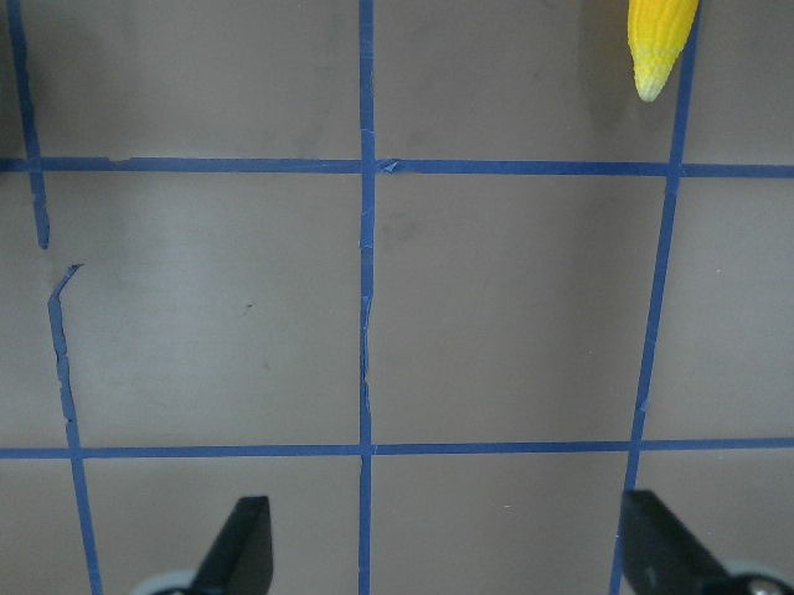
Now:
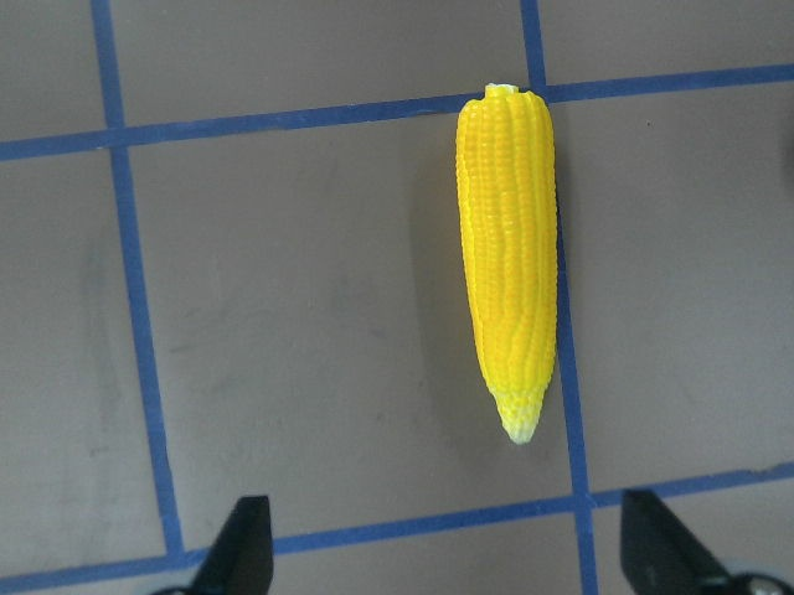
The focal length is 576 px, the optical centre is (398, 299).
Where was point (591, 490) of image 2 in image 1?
[683, 161]
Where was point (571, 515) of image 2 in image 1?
[664, 178]
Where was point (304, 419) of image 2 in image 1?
[479, 66]
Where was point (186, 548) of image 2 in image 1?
[376, 156]
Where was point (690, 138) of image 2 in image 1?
out of view
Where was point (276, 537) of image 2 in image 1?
[442, 159]
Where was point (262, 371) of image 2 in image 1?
[454, 20]
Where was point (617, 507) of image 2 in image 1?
[700, 179]
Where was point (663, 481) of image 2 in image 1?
[741, 163]
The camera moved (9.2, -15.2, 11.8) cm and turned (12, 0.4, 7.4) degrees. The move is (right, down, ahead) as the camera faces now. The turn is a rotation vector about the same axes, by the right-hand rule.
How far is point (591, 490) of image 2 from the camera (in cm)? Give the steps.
Same point in image 1: (683, 161)
Lens distortion: small
With the camera's turn undone = (683, 161) rotated by (-12, -0.4, -7.4) degrees = (657, 250)
Parallax in y = 250 − 490 = -240 px
Pixels from centre = 250 − 299 = -49 px
Depth = (focal length × move down − pixels from centre × move ahead) ÷ parallax = (576 × (-15.2) − (-49) × 11.8) ÷ (-240) = (-8755.2 − (-578.2)) ÷ (-240) = -8177 ÷ (-240) = 34.1 cm
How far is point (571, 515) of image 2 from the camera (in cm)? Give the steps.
Same point in image 1: (664, 178)
Lens distortion: small
With the camera's turn undone = (664, 178) rotated by (-12, -0.4, -7.4) degrees = (642, 268)
Parallax in y = 268 − 515 = -247 px
Pixels from centre = 268 − 299 = -31 px
Depth = (focal length × move down − pixels from centre × move ahead) ÷ parallax = (576 × (-15.2) − (-31) × 11.8) ÷ (-247) = (-8755.2 − (-365.8)) ÷ (-247) = -8389.4 ÷ (-247) = 34.0 cm
